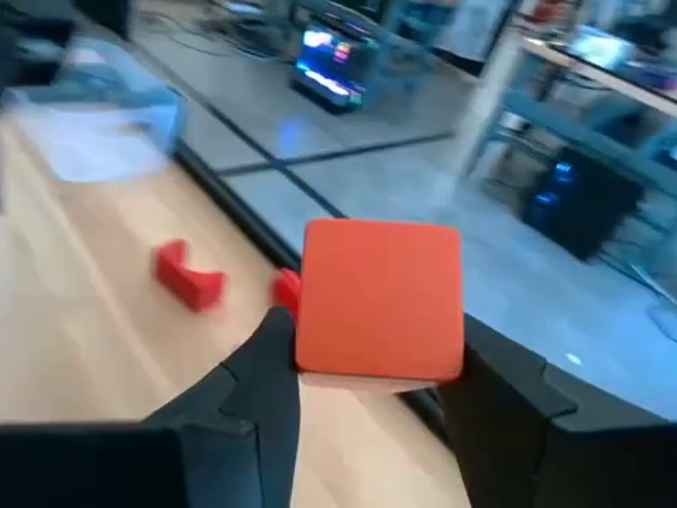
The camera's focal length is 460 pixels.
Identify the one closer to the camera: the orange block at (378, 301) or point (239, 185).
the orange block at (378, 301)

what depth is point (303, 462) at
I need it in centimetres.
31.3 centimeters

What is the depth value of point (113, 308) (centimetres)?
36.1 centimeters

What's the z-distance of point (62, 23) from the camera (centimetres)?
22.2 centimeters

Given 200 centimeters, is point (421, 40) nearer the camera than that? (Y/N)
N

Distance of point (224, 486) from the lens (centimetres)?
5.1 centimeters

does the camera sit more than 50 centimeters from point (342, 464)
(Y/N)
N

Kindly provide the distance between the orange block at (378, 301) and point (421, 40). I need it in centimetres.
391.6 centimeters

